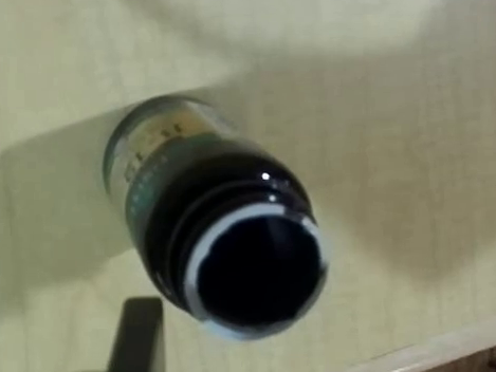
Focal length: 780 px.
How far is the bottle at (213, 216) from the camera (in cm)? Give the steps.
True size ≈ 4.5 cm
Edge pixels: (157, 287), (264, 152)
Apparent size = √((264 - 157)² + (287 - 152)²) = 172 px
Distance = focal length × true size / apparent size = 780 × 4.5 / 172 = 20.4 cm
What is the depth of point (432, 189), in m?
0.298
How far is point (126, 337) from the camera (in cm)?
13.6
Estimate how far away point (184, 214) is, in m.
0.191
